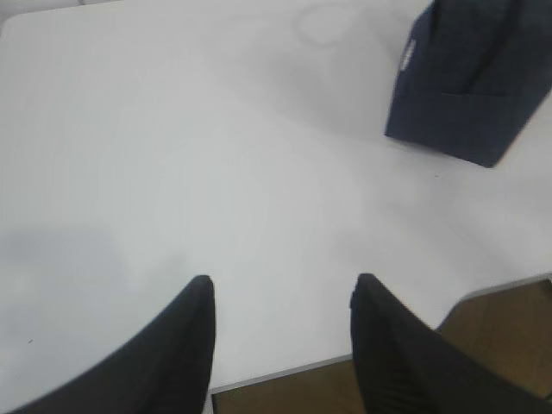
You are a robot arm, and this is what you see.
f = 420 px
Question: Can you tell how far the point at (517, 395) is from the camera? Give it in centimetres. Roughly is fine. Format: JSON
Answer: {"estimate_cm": 7}

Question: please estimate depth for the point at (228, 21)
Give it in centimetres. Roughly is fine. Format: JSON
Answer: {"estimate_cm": 65}

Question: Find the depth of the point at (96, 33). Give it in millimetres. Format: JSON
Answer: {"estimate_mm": 632}

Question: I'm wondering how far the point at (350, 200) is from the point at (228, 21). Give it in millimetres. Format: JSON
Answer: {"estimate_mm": 369}

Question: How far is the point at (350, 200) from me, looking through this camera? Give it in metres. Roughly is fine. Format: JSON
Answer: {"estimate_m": 0.45}

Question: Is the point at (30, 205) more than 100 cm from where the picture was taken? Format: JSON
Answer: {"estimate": false}

